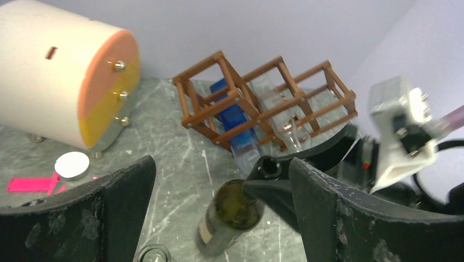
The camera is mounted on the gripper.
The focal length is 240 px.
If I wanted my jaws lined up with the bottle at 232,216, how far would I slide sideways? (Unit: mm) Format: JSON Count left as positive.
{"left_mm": -8}
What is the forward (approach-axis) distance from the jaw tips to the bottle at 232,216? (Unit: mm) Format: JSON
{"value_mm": 28}
